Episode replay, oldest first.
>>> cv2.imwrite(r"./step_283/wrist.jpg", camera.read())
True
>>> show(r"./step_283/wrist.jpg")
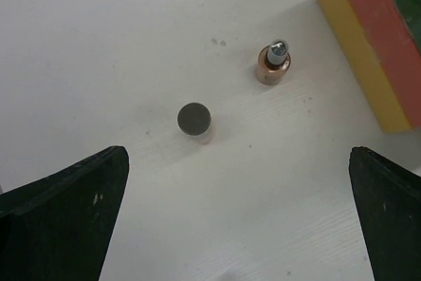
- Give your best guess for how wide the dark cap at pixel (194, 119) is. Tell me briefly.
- Something like 3.0 cm.
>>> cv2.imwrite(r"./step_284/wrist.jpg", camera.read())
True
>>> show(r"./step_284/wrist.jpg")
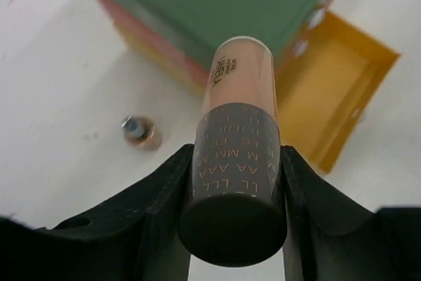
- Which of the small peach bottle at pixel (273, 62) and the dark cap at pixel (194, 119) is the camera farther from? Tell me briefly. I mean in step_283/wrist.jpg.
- The farther one is the small peach bottle.
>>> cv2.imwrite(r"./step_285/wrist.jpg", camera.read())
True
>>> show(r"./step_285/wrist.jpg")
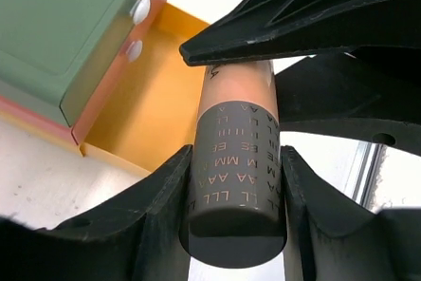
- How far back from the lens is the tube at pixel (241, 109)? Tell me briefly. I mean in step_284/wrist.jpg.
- The tube at pixel (241, 109) sits about 12.7 cm away.
